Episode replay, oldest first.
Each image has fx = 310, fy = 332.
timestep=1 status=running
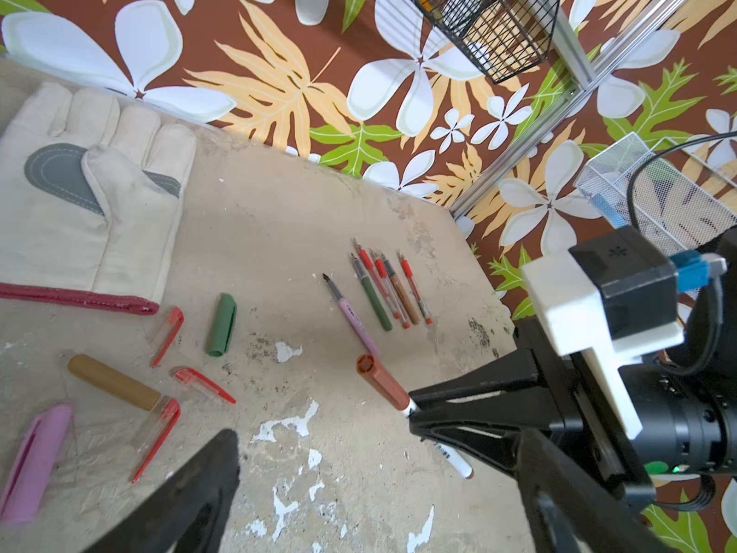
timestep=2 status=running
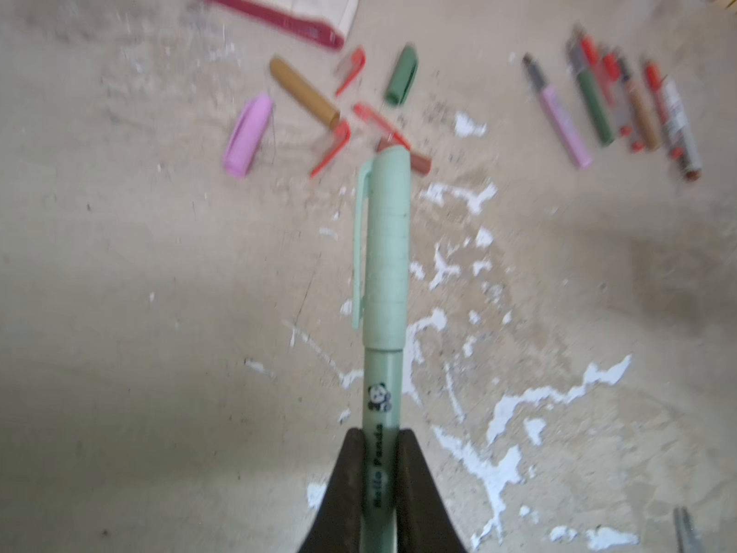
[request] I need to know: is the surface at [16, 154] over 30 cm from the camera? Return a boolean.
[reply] False
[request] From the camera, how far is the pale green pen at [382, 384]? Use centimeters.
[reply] 8.8 cm.
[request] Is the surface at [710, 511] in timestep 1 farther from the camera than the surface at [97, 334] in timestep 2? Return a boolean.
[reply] True
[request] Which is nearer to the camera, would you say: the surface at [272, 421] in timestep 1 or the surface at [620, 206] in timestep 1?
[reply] The surface at [272, 421] in timestep 1.
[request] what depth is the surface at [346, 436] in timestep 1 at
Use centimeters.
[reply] 31.3 cm.
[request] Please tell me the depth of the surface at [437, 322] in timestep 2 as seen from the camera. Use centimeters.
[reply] 20.7 cm.
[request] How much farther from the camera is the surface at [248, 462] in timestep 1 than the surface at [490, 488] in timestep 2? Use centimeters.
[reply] 6.7 cm.
